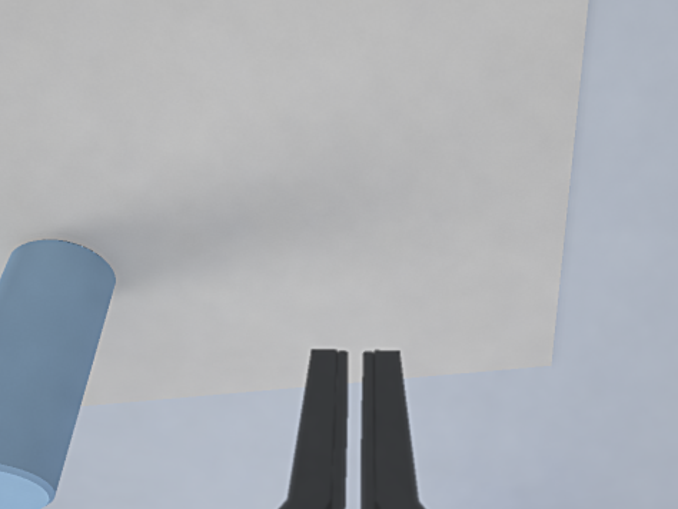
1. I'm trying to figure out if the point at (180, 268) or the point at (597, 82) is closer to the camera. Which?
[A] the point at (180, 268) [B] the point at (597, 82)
B
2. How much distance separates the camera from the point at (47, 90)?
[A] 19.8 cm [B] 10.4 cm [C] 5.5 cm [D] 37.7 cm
A
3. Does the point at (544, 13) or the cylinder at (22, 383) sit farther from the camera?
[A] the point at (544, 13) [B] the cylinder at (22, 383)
B
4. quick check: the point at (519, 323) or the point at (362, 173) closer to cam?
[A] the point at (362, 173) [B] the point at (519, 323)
A
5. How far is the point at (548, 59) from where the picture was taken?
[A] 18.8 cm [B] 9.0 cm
A
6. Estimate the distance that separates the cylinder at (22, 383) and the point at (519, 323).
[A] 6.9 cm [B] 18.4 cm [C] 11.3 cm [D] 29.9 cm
B
